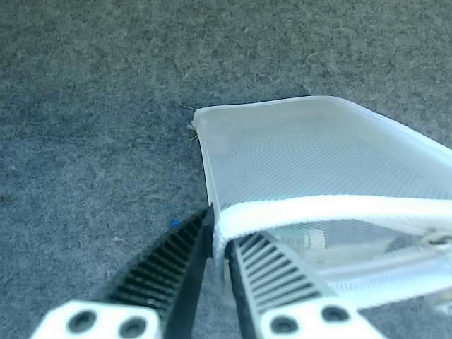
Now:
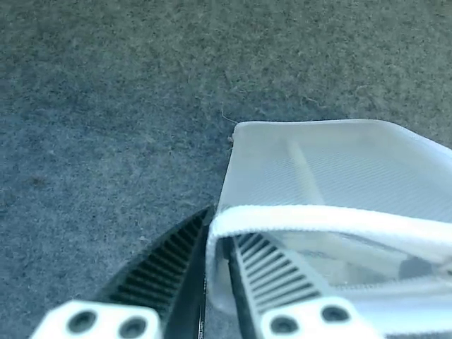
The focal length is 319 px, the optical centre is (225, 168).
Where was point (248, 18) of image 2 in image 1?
[190, 2]
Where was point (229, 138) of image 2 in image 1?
[189, 125]
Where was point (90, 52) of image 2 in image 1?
[36, 62]
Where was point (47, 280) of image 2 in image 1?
[29, 294]
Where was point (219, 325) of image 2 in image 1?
[204, 311]
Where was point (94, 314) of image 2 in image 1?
on the gripper
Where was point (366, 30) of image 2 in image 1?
out of view
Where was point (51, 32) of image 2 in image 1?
out of view
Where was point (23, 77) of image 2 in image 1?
out of view
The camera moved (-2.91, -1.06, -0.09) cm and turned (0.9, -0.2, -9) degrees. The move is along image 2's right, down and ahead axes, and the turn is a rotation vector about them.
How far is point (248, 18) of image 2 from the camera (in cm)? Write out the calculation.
In image 1: (190, 2)
Lens distortion: small
Without the rotation = (190, 2) rotated by (-0.9, 0.2, 9) degrees = (217, 5)
Disparity in x = 217 - 248 = -31 px
Pixels from centre = 217 - 225 = -8 px
Depth = (focal length * move right - pixels from centre * move ahead) / disparity = (319 * (-2.91) - (-8) * (-0.09)) / (-31) = (-928.29 - 0.72) / (-31) = -929.01 / (-31) = 30.0 cm
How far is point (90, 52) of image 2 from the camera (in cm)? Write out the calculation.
In image 1: (36, 62)
Lens distortion: small
Without the rotation = (36, 62) rotated by (-0.9, 0.2, 9) degrees = (57, 40)
Disparity in x = 57 - 90 = -33 px
Pixels from centre = 57 - 225 = -168 px
Depth = (focal length * move right - pixels from centre * move ahead) / disparity = (319 * (-2.91) - (-168) * (-0.09)) / (-33) = (-928.29 - 15.12) / (-33) = -943.41 / (-33) = 28.6 cm
